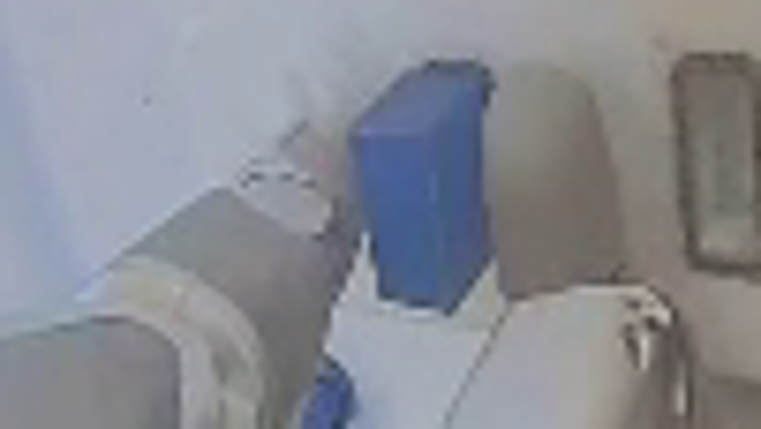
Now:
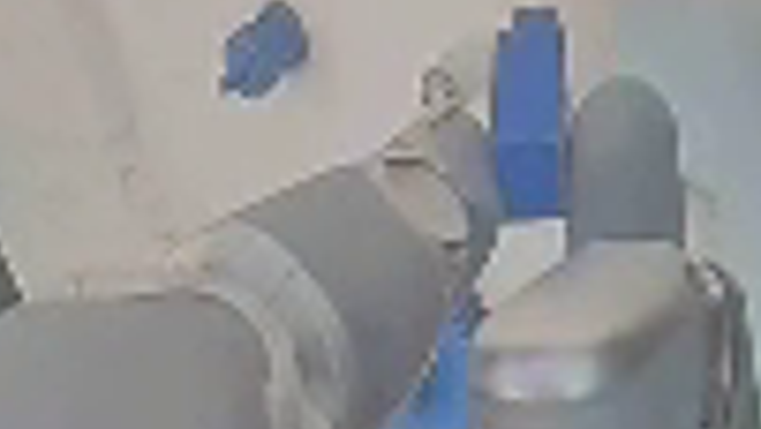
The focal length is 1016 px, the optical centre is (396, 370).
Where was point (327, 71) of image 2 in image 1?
out of view
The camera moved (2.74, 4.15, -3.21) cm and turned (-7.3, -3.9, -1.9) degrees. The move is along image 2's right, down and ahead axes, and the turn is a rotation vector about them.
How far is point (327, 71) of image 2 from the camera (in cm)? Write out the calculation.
Same point in image 1: out of view, so can't triangulate
Depth: about 22.7 cm
